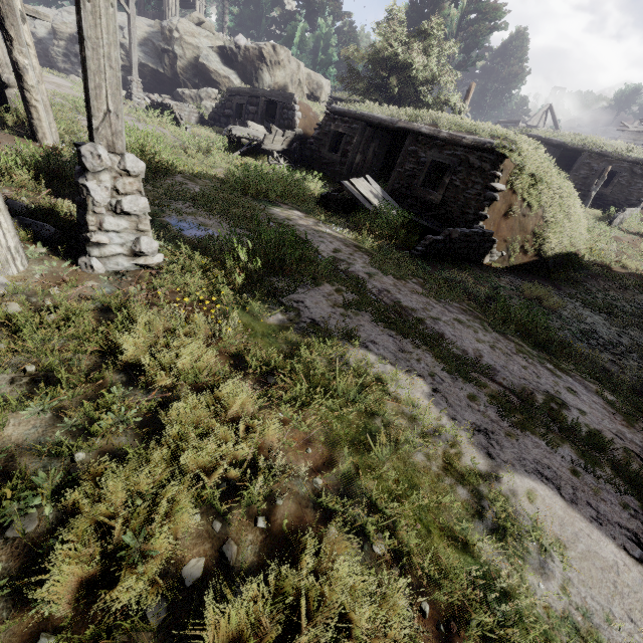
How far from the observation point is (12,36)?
5.86 metres

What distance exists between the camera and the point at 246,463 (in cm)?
212

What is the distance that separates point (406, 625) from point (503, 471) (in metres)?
1.44

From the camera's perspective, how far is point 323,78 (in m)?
26.9

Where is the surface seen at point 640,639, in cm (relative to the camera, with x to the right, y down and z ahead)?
(190, 190, 192)

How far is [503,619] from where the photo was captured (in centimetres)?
177

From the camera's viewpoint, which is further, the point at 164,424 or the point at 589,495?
the point at 589,495

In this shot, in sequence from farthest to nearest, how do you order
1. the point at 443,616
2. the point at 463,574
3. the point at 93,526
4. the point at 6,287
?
the point at 6,287, the point at 463,574, the point at 443,616, the point at 93,526

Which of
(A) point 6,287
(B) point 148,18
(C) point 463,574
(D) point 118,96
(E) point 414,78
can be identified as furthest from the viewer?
(B) point 148,18

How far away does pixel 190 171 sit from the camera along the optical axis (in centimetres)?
793

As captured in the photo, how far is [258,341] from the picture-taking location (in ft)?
11.1

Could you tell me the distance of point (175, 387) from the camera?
261 centimetres

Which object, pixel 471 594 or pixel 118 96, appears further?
pixel 118 96

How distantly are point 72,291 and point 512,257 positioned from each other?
10.9 metres

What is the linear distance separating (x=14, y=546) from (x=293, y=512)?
4.67 feet

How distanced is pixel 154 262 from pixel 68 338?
4.86 ft

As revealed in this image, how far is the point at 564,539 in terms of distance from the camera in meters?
2.30

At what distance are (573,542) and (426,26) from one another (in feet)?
79.1

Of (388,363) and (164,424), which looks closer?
(164,424)

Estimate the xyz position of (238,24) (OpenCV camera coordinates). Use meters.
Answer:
(-9.66, -34.60, 37.47)

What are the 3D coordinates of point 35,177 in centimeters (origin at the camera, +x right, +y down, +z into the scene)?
(-446, -225, 502)

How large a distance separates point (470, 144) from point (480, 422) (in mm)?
9172

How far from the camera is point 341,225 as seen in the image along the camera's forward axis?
8.29 metres
